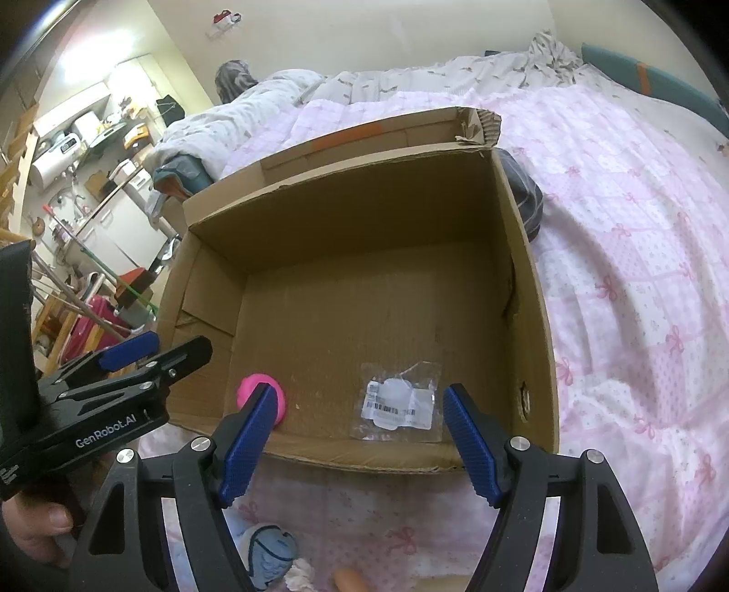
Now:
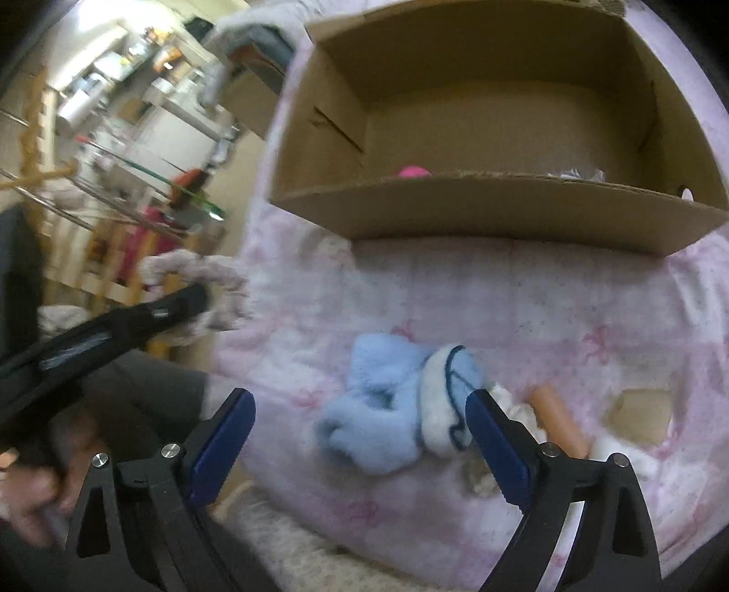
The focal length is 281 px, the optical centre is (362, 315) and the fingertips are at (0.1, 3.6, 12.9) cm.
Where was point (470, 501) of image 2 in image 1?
out of view
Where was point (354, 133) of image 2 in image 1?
[225, 320]
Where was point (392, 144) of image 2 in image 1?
[256, 333]
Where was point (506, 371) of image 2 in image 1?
[321, 551]
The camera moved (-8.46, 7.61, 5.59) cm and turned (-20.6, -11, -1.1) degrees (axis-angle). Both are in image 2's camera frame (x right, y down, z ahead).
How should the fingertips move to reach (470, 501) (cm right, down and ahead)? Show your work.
In image 1: out of view, so can't triangulate
Depth by eye ≈ 12.4 cm
Right of the camera ≈ 6.1 cm
Down from the camera ≈ 10.4 cm
Offset = (right, down, depth) − fingertips = (6.1, 10.4, 12.4) − (0.1, 3.6, 12.9) = (6.0, 6.8, -0.5) cm
Between the fingers? no
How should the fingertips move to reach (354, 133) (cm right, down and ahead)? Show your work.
In image 1: (225, 320)
Lens distortion: too large to triangulate
Depth by eye ≈ 22.7 cm
Right of the camera ≈ -0.8 cm
Down from the camera ≈ -17.5 cm
Offset = (right, down, depth) − fingertips = (-0.8, -17.5, 22.7) − (0.1, 3.6, 12.9) = (-0.9, -21.1, 9.8) cm
Between the fingers? no
